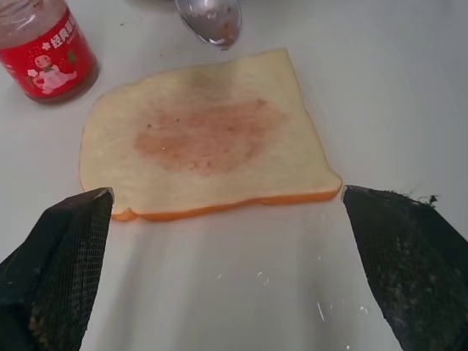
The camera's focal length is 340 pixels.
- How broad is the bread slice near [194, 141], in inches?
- About 5.2 inches.
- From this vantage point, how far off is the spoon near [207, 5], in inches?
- Estimated at 6.3 inches.
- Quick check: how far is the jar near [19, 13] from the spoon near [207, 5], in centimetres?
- It comes to 11.1 centimetres.
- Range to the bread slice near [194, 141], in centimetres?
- Estimated at 18.7 centimetres.
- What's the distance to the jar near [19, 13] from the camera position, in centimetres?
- The depth is 18.9 centimetres.
